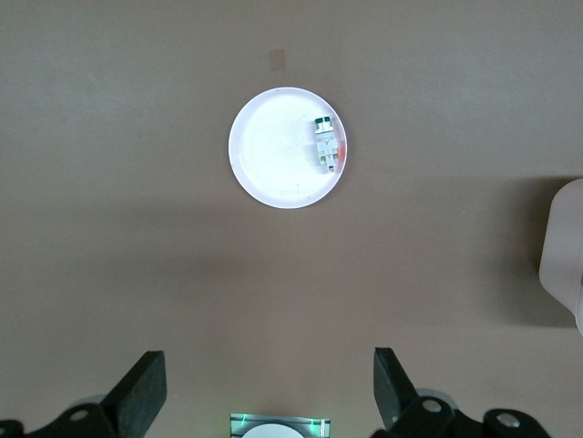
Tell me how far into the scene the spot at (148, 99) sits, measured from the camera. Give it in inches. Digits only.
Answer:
22.2
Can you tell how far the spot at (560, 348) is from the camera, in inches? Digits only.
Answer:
24.2
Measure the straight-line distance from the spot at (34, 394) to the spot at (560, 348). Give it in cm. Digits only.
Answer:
100.9
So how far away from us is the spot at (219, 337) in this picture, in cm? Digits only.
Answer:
65.4
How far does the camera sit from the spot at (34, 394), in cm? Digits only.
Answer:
71.1
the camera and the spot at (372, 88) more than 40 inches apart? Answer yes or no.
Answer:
No
